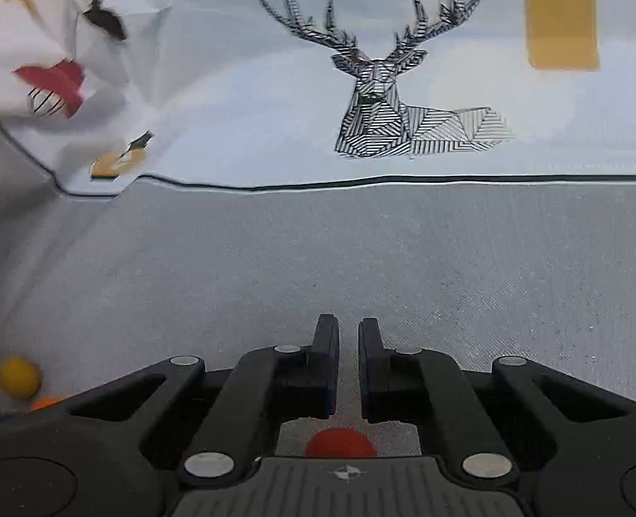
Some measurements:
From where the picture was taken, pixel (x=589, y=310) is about 8 inches away.
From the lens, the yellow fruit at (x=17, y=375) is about 10 inches away.
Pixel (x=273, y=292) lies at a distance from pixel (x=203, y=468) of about 8 inches.
